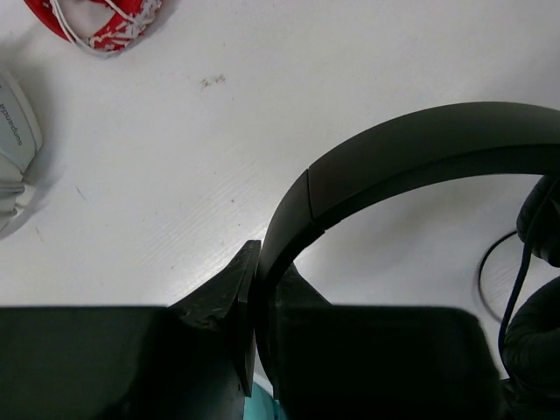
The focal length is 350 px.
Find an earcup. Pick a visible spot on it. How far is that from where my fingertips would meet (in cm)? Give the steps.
Where the fingertips would meet: pixel (265, 251), depth ≈ 14.9 cm
Earcup: pixel (531, 343), depth ≈ 13.6 cm
Forward = object depth − fingertip depth = 13.6 − 14.9 = -1.3 cm
Right of the fingertips ≈ 10.7 cm
Down from the fingertips ≈ 3.6 cm
Distance = √(forward² + right² + down²) = √((-1.3)² + 10.7² + 3.6²) = 11.4 cm
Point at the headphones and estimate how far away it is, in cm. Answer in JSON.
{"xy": [461, 140], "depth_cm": 6.9}
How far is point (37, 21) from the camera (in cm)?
35.4
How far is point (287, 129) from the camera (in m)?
0.312
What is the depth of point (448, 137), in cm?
7.1
